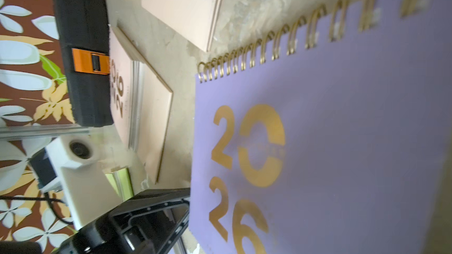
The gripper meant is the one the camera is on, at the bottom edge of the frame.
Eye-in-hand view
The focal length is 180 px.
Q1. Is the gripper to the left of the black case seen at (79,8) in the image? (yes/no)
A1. no

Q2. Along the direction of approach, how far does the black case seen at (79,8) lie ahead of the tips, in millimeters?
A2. 309 mm ahead.

